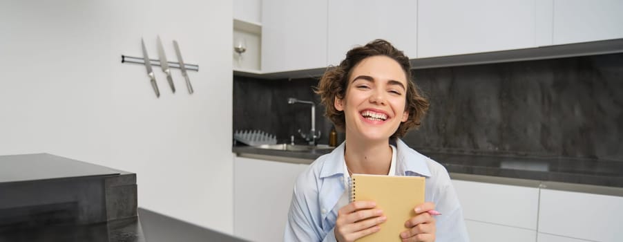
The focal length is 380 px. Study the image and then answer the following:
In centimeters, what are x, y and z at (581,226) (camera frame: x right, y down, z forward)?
(94, 37, 133)

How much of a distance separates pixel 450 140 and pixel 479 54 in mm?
577

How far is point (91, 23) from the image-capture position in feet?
5.96

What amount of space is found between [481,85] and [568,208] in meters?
0.89

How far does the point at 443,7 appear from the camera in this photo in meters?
1.84

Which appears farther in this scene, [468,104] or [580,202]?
[468,104]

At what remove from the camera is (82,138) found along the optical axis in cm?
179

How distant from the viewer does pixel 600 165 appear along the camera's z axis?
62.4 inches

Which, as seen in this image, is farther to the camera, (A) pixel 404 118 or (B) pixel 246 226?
(B) pixel 246 226

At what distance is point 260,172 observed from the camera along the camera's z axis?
229 centimetres

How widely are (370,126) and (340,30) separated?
133 centimetres

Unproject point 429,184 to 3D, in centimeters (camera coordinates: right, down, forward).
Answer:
(32, 17, 104)

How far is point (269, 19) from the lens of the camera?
2.60m

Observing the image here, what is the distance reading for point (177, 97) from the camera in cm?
214

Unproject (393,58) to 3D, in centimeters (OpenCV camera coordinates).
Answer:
(23, -18, 108)

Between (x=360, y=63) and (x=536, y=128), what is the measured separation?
4.35ft

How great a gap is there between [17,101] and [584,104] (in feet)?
8.33

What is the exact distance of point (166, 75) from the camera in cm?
209

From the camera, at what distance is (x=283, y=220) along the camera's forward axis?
218cm

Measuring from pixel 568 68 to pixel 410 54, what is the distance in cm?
75

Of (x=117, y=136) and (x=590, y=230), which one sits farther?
(x=117, y=136)

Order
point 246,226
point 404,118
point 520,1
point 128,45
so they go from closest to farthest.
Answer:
point 404,118
point 520,1
point 128,45
point 246,226

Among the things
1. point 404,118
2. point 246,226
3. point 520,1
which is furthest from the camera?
point 246,226
